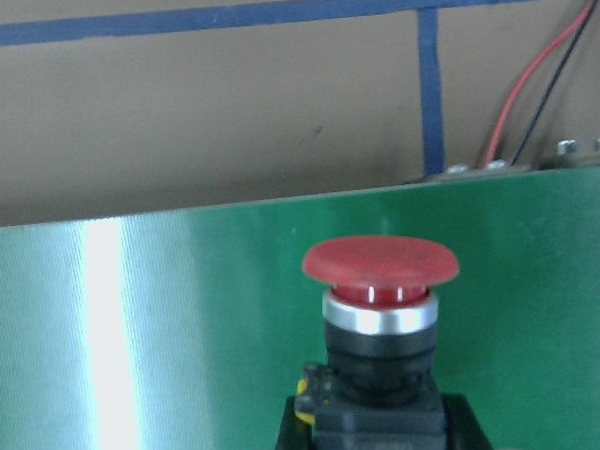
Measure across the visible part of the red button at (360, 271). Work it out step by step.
Real span ~ 4.1 cm
Edge pixels: (305, 271), (458, 271)
Apparent span = 458 - 305 = 153 px
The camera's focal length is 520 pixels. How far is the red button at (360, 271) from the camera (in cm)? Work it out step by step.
Depth = focal length * real span / apparent span = 520 * 4.1 / 153 = 13.9 cm
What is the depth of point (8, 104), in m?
0.254
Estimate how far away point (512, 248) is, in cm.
18.8
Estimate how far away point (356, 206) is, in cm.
18.6
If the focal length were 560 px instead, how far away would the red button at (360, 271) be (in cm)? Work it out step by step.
Depth = focal length * real span / apparent span = 560 * 4.1 / 153 = 15.0 cm
